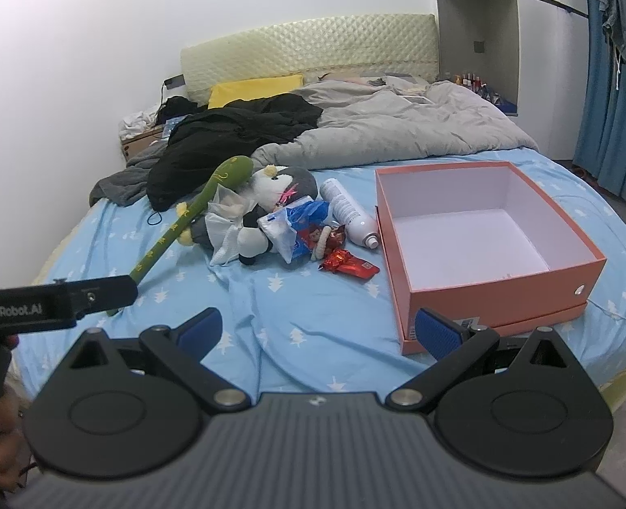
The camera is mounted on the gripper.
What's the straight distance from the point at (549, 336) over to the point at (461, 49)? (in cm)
237.1 cm
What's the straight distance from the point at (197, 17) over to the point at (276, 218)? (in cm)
206.7 cm
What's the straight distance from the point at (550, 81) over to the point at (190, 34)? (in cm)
259.1 cm
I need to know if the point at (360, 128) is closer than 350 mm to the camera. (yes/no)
no
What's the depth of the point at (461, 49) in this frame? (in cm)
160.7 cm
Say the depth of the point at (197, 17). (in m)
1.546 m
